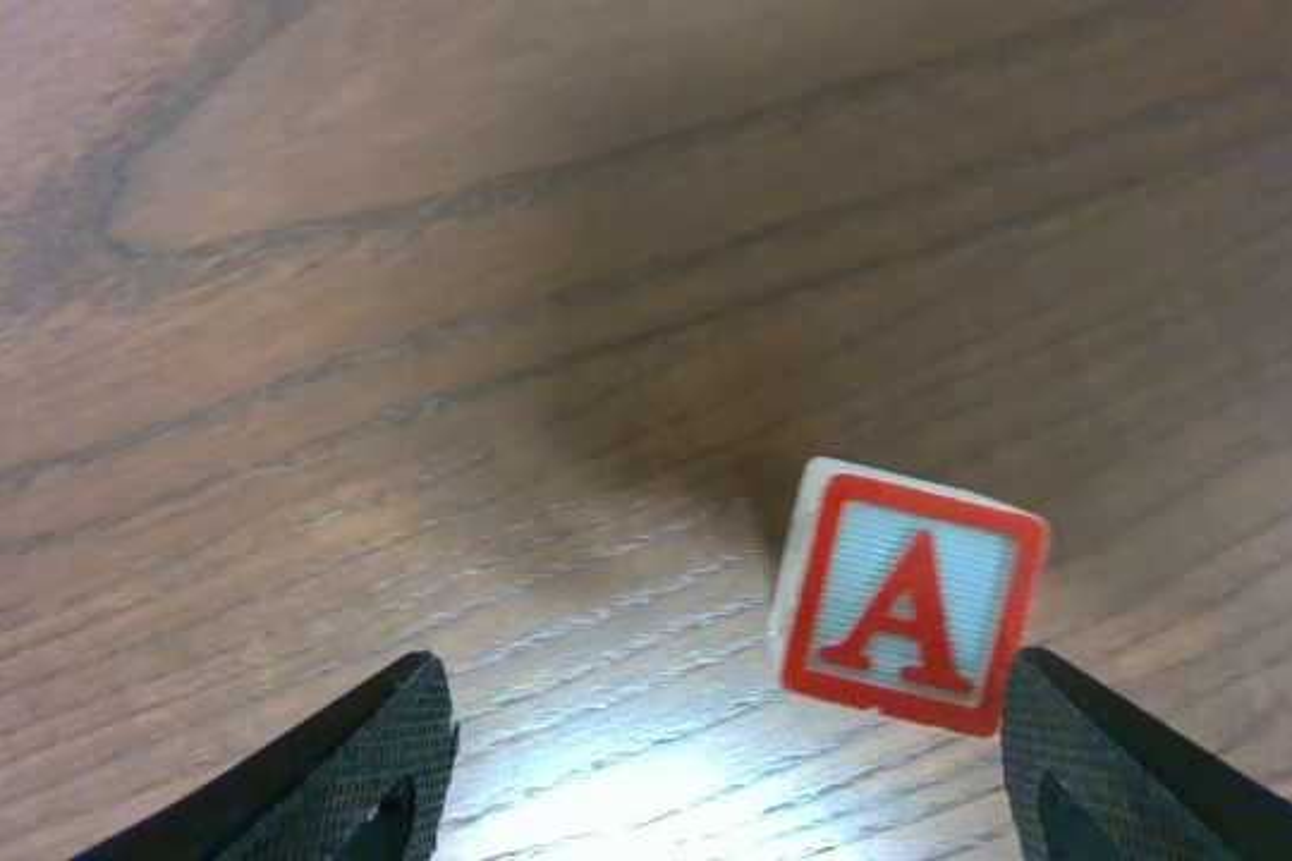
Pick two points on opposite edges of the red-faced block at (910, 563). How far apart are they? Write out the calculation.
True size ≈ 2.9 cm
Edges: (876, 710), (930, 484)
Apparent size = √((930 − 876)² + (710 − 484)²) = 232 px
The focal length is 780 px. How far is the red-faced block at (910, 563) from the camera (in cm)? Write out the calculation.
Distance = focal length × true size / apparent size = 780 × 2.9 / 232 = 9.8 cm
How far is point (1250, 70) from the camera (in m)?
0.12
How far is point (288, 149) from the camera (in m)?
0.13
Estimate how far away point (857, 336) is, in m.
0.13
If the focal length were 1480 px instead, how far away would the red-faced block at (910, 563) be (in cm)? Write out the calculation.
Distance = focal length × true size / apparent size = 1480 × 2.9 / 232 = 18.5 cm
